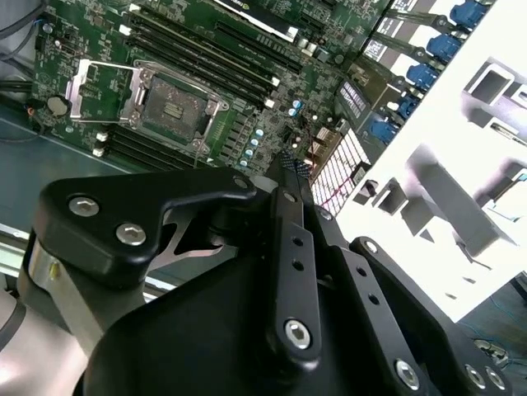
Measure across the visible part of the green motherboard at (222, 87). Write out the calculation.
Physical size: about 31.8 cm
Edge pixels: (33, 87), (338, 87)
Size in the image = 338 - 33 = 305 px
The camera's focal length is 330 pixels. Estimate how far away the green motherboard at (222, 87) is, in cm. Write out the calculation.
Depth = focal length * physical size / size in the image = 330 * 31.8 / 305 = 34.4 cm
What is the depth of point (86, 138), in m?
0.367
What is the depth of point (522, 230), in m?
0.439
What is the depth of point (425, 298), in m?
0.099
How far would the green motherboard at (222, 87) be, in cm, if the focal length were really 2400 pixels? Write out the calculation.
Depth = focal length * physical size / size in the image = 2400 * 31.8 / 305 = 250.2 cm
